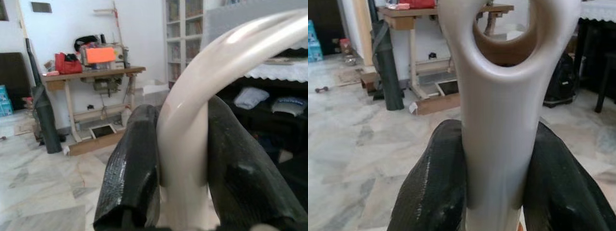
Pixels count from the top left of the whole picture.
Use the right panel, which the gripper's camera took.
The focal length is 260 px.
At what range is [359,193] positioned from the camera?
3.831 feet

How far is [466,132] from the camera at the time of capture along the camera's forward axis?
0.225 feet

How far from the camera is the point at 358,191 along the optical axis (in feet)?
3.870

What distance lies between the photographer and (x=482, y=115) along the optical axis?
0.202 feet

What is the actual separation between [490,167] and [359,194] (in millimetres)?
1229

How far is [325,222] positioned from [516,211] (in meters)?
1.170

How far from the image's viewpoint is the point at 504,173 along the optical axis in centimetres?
7.0

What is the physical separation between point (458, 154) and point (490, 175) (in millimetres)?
11

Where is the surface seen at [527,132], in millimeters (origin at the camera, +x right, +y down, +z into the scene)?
(17, 4, 65)

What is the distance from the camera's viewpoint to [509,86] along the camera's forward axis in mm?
57

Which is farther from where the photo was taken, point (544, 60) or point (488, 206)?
point (488, 206)

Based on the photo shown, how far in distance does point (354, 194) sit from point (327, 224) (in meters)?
0.164

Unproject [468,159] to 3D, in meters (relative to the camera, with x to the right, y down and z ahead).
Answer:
(0.002, 0.012, 0.072)

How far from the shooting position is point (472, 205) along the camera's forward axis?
0.082 metres

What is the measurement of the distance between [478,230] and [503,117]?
0.049 meters

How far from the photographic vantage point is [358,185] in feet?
3.963

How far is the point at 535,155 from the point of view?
74mm

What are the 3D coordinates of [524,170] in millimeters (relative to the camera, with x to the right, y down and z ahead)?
(18, 16, 73)
